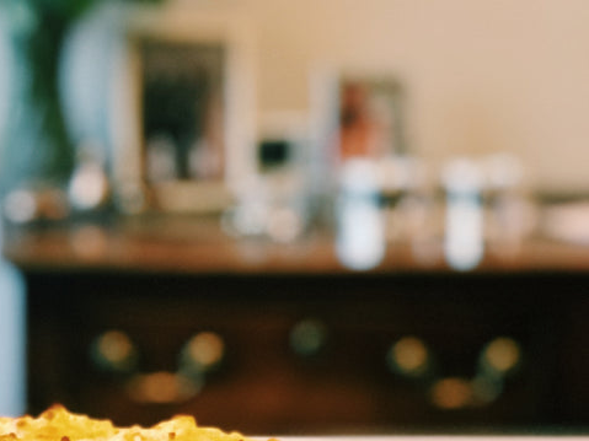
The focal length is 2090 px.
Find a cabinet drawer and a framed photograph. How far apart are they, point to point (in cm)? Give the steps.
Cabinet drawer: pixel (294, 351), depth ≈ 179.6 cm
Framed photograph: pixel (183, 114), depth ≈ 203.4 cm
Gap in the image plane ≈ 26.5 cm
Depth gap = 203.4 - 179.6 = 23.8 cm
Straight-line distance = √(gap in the image plane² + depth gap²) = √(26.5² + 23.8²) = 35.6 cm
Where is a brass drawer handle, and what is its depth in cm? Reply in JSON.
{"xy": [159, 382], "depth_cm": 180.4}
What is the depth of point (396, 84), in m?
2.016
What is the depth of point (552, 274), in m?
1.771
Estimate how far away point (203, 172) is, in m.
2.042
